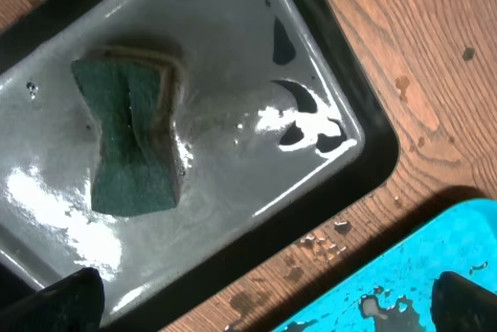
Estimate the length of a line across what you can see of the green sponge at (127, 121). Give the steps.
Actual size ≈ 9.0 cm
Edge pixels: (119, 56), (139, 214)
Size in pixels = √((139 − 119)² + (214 − 56)²) = 159 px
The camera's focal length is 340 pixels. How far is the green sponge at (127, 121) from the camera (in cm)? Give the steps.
Distance from the camera = focal length × actual size ÷ size in pixels = 340 × 9.0 ÷ 159 = 19.2 cm
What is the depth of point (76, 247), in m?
0.236
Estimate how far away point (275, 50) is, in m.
0.215
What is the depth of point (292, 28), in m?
0.212
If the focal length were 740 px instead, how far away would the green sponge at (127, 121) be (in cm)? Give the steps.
Distance from the camera = focal length × actual size ÷ size in pixels = 740 × 9.0 ÷ 159 = 41.9 cm
